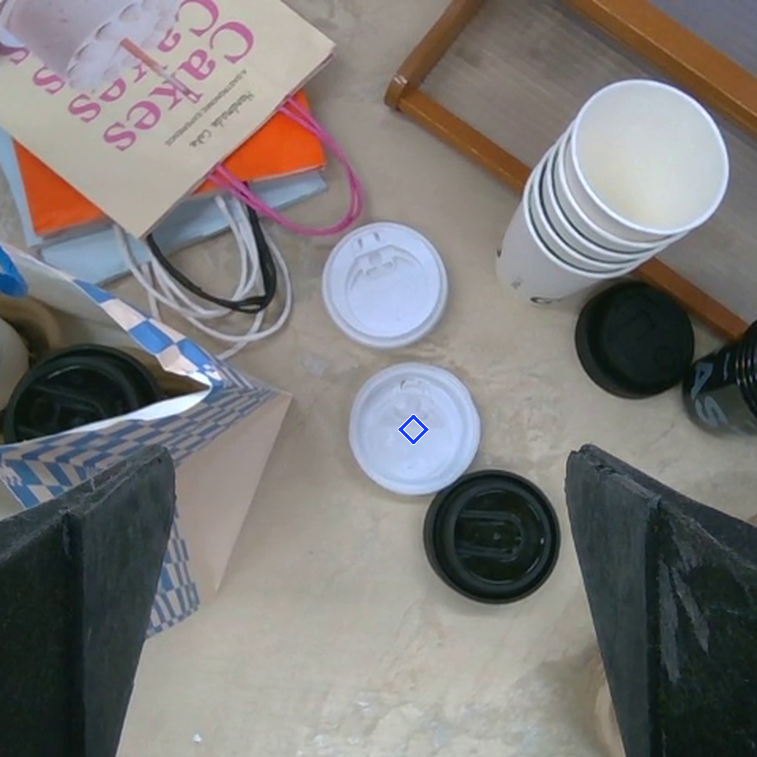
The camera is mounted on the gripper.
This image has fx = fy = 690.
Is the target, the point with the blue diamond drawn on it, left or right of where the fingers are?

right

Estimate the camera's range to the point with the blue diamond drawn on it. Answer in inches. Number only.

19.2

